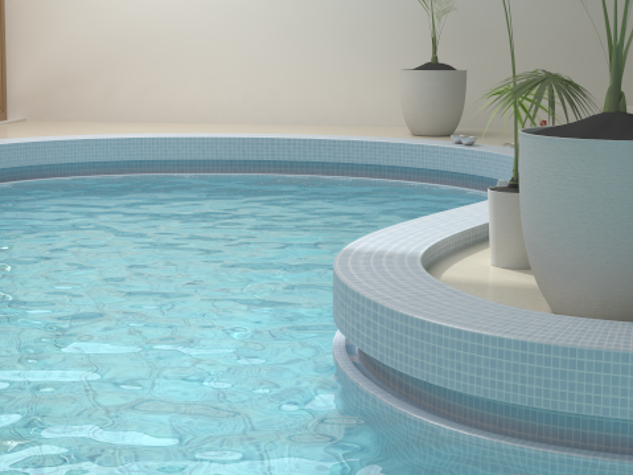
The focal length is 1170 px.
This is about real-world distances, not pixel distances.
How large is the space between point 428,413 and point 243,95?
9.14 metres

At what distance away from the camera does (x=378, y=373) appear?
4302 millimetres

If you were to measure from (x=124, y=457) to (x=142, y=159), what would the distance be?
22.9 feet

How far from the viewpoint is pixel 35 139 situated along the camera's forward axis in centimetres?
992

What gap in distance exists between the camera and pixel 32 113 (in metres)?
13.1

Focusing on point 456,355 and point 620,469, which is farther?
point 456,355

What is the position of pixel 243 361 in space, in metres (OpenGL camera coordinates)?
(-0.28, -0.47, -4.49)

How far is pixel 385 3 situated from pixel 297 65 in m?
1.15

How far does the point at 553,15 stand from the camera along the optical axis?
12.1 m

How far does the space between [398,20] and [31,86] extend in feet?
13.8

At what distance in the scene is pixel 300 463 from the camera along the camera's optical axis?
345 centimetres

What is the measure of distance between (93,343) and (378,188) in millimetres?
5042

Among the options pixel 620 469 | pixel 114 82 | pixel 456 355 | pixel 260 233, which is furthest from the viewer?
pixel 114 82

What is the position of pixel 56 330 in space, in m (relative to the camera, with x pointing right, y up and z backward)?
(-1.09, -0.39, -4.94)

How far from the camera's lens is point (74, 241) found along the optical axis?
702cm

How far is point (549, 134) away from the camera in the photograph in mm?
4103

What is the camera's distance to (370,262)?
4.68 meters

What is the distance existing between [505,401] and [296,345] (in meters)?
1.30

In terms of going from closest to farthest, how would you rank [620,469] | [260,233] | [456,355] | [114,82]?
[620,469]
[456,355]
[260,233]
[114,82]

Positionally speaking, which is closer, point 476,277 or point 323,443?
point 323,443

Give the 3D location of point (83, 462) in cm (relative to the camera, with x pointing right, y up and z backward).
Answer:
(-68, -65, -344)

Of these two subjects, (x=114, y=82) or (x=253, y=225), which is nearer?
(x=253, y=225)

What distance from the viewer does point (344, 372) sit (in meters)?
4.37
